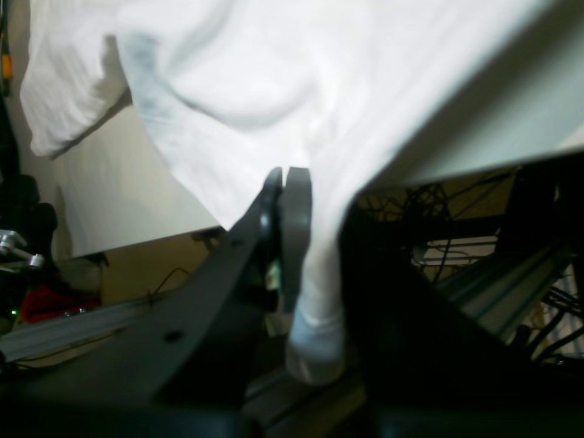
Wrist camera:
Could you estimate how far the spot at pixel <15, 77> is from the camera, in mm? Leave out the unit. 616
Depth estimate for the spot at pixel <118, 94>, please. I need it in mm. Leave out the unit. 258
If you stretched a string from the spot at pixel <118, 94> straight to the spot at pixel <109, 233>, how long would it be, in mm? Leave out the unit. 128
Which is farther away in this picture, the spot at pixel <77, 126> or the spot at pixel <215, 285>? spot at pixel <77, 126>
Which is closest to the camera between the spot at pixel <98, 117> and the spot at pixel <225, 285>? spot at pixel <225, 285>
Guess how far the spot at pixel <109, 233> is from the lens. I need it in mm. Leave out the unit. 317
